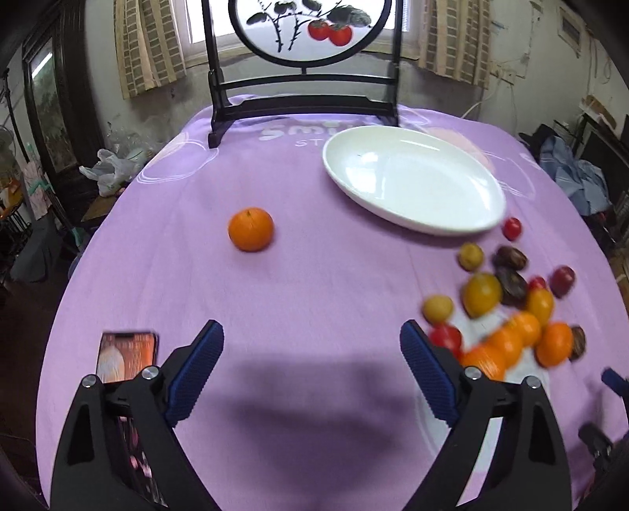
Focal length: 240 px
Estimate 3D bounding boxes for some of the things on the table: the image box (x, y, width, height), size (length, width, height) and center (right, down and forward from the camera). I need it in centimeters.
- orange fruit: [228, 208, 46, 44], [4.2, 3.2, 2.8], [-5.9, -2.2, 22.4] cm

